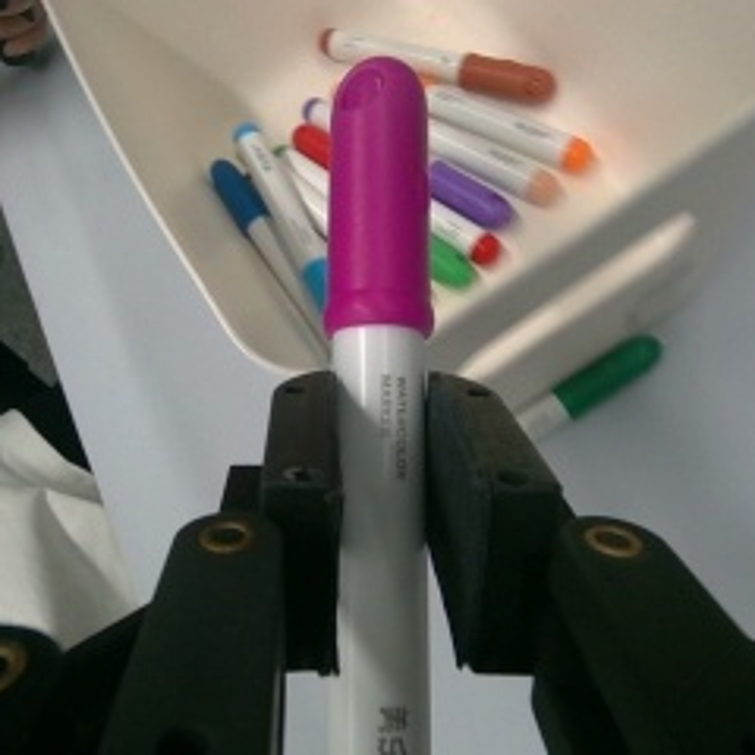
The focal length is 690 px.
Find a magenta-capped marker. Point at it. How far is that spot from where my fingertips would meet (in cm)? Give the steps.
Where the fingertips would meet: at (364, 417), depth ≈ 11.2 cm
Magenta-capped marker: at (379, 294), depth ≈ 10.8 cm
Forward = object depth - fingertip depth = 10.8 - 11.2 = -0.4 cm
Right of the fingertips ≈ 0.2 cm
Down from the fingertips ≈ -2.0 cm
Distance = √(forward² + right² + down²) = √((-0.4)² + 0.2² + (-2.0)²) = 2.0 cm
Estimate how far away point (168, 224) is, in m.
0.205
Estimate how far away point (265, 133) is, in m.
0.386
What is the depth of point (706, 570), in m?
0.260
